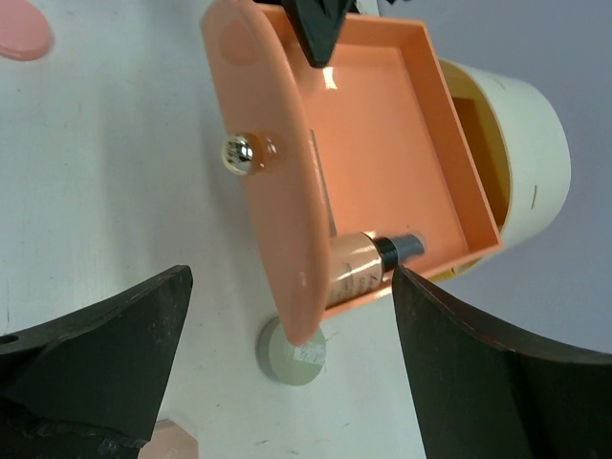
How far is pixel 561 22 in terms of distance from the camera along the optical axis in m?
0.459

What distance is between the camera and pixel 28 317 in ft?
0.999

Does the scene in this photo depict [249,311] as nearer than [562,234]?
Yes

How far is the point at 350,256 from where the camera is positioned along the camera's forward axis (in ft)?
0.678

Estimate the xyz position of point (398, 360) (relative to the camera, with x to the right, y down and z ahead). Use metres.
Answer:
(0.131, 0.180, 0.534)

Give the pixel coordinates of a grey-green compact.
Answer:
(292, 352)

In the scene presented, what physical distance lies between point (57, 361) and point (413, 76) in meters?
0.305

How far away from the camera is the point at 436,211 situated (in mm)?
289

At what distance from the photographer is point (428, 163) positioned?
295mm

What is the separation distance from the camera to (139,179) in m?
0.381

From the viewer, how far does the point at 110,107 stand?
380 millimetres

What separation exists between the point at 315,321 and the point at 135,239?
0.806 feet

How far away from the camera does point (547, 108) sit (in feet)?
1.287

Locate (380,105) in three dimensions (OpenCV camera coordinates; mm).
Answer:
(55, -97, 280)

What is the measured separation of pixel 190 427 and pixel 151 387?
0.287m

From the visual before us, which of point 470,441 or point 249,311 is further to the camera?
point 249,311

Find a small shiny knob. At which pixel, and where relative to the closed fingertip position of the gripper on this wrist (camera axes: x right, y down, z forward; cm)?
(239, 151), offset (-2.8, -5.9, 4.3)

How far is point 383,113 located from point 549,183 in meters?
0.205

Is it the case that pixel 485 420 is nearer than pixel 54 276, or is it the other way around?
pixel 485 420
